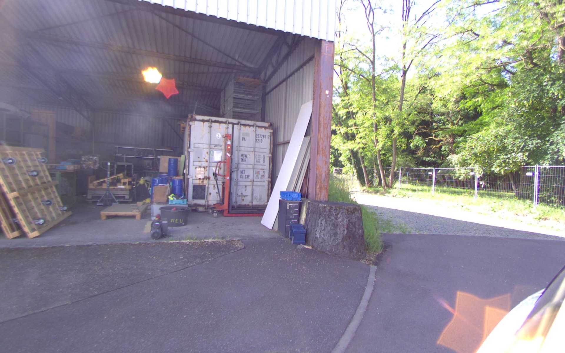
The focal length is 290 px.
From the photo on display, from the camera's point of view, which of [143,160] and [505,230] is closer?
[505,230]

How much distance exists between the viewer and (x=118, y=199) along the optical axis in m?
8.74

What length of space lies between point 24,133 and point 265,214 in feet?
30.9

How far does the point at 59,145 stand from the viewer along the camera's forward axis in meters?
13.9

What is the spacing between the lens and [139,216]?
6632 mm

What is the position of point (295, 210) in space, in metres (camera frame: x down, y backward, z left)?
(0.70, -5.71, -0.32)

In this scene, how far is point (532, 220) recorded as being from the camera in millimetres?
10019

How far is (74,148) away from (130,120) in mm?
3701

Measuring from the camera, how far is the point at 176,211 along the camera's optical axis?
5985 mm

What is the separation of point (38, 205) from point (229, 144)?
4175 millimetres

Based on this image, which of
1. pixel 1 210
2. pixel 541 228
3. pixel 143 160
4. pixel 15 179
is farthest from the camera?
pixel 143 160

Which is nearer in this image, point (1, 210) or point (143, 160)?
point (1, 210)

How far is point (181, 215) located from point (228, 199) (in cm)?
167

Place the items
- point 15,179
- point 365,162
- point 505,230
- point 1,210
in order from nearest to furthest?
point 1,210 → point 15,179 → point 505,230 → point 365,162

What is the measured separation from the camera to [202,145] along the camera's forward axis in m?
8.09

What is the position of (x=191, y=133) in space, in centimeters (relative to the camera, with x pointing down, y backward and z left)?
(-102, -795, 238)

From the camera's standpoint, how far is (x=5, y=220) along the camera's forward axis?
4641 millimetres

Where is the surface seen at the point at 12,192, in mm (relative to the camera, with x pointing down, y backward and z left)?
(298, -4681, 4259)

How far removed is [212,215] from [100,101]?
497 inches

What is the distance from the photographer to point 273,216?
6.48 meters

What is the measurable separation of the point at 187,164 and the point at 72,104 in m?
9.46

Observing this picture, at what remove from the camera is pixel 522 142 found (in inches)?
471
